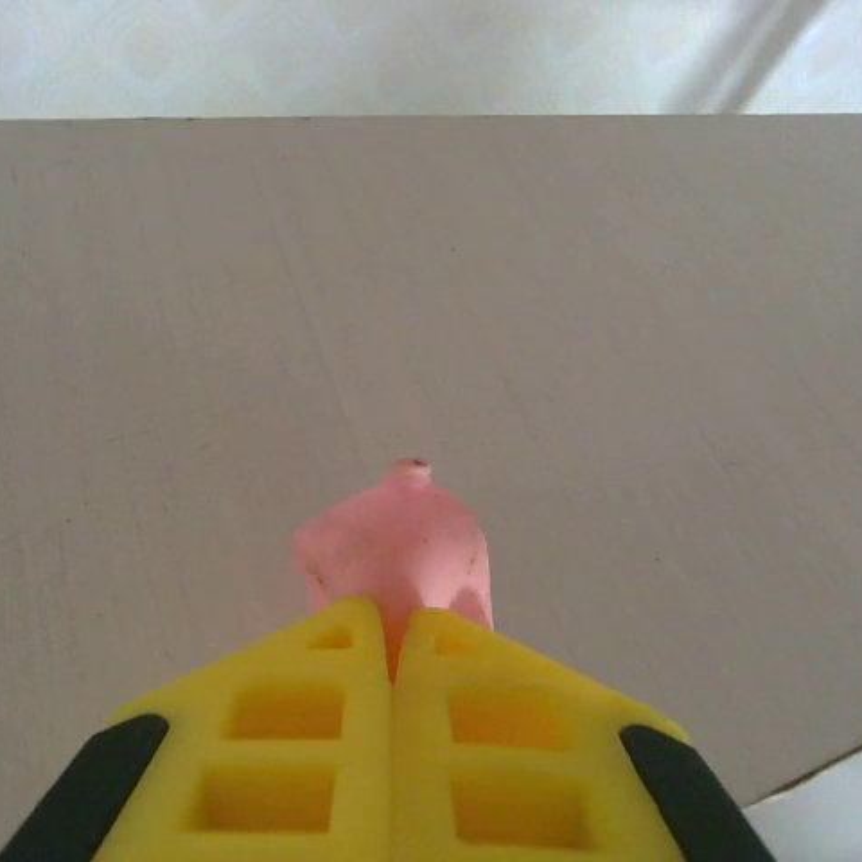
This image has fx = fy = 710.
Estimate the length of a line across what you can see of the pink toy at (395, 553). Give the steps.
Real size ≈ 3.0 cm
Opposite edges: (301, 573), (484, 536)
Size in pixels = √((484 − 301)² + (573 − 536)²) = 187 px
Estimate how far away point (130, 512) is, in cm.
12.8
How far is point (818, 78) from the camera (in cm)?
46.1
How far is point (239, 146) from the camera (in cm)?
19.0
